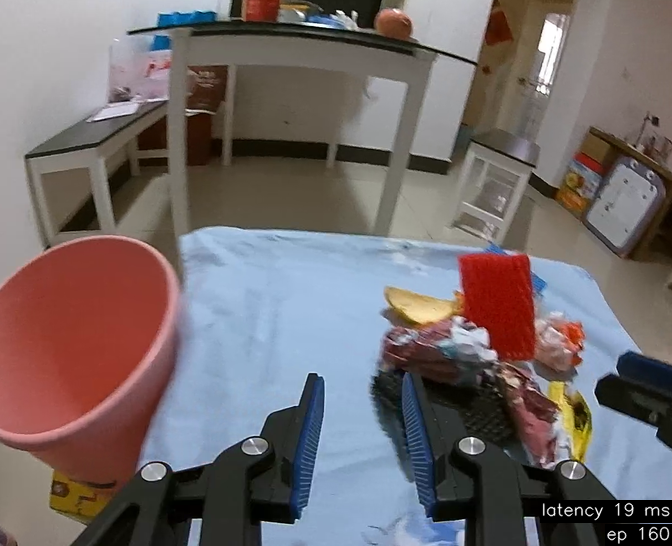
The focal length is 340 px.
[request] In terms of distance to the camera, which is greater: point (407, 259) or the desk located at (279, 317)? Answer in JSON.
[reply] {"estimate": "point (407, 259)"}
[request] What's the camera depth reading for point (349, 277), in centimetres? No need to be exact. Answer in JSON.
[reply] {"estimate_cm": 34}
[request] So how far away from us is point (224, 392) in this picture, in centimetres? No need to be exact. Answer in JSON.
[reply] {"estimate_cm": 22}
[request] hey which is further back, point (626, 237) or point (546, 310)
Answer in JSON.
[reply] {"estimate": "point (626, 237)"}
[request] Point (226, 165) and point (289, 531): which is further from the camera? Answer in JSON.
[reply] {"estimate": "point (226, 165)"}
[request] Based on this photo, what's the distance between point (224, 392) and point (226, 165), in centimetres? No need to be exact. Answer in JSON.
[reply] {"estimate_cm": 179}
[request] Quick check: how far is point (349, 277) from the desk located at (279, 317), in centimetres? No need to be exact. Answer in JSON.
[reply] {"estimate_cm": 9}
